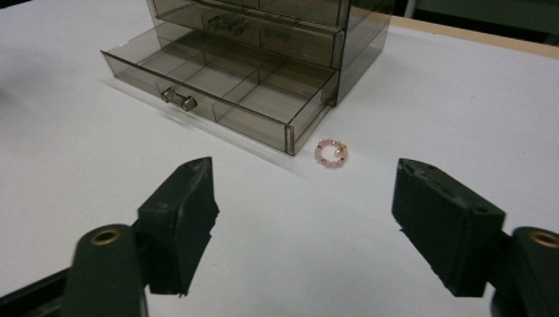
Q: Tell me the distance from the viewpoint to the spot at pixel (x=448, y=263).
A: 2.9 inches
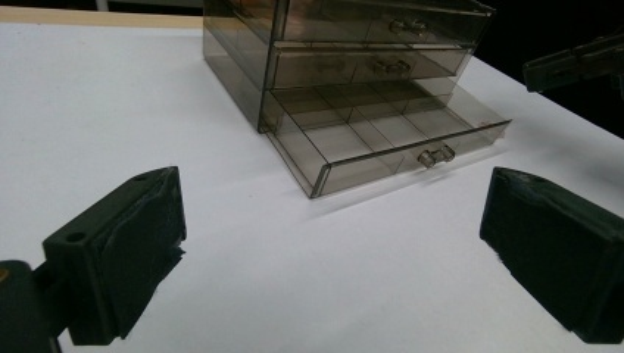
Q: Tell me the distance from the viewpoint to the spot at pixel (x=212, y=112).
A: 10.0 inches
